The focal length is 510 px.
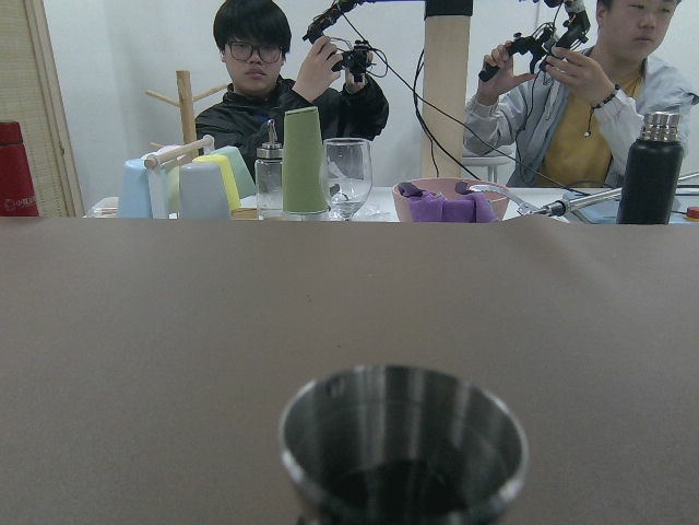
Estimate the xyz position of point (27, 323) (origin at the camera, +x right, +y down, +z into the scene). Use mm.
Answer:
(-253, 45, 398)

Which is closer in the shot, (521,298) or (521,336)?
(521,336)

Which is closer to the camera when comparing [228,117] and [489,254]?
[489,254]

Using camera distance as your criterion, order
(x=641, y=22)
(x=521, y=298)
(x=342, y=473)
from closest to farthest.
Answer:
(x=342, y=473) < (x=521, y=298) < (x=641, y=22)

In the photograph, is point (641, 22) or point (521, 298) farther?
point (641, 22)

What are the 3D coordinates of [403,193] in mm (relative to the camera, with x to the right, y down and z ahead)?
(84, -114, 802)

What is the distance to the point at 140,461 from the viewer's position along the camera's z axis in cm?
25.7

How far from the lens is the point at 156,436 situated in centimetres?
27.4

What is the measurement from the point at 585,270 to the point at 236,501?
1.286ft

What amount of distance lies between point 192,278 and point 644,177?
643 millimetres

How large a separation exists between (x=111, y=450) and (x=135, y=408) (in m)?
0.04

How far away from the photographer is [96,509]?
0.23 m

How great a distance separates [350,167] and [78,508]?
546 millimetres

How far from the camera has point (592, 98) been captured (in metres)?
1.15

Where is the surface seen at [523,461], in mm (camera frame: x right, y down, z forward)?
(84, 95, 246)

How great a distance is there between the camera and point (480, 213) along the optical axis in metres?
0.75

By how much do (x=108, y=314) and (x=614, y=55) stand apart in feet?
4.64

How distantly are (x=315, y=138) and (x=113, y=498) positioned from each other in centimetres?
58.1

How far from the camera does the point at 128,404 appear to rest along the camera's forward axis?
30.1 cm

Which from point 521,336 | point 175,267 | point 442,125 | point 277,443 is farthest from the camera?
point 442,125

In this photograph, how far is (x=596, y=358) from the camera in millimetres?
342

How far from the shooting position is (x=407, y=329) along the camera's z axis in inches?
15.07

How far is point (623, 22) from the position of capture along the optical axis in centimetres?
127.8
